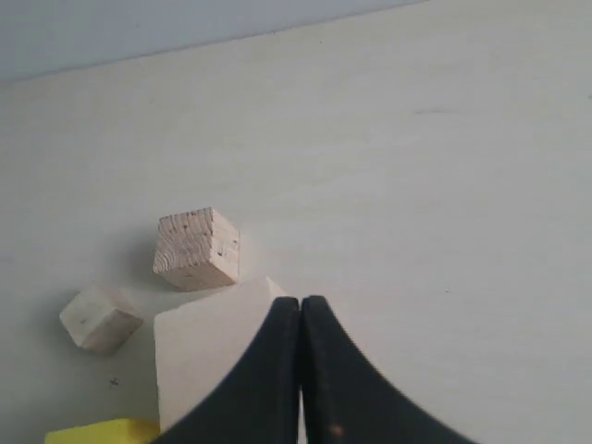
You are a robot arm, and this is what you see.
Would you say pixel 240,408 sits under 5 inches away from the camera? Return a boolean. -> true
Which has the lower depth value, pixel 243,241 or the large pale wood cube at 199,360? -> large pale wood cube at 199,360
Determine whether pixel 397,425 is positioned at a distance of less than 1.2 inches from the camera. Return a boolean. -> false
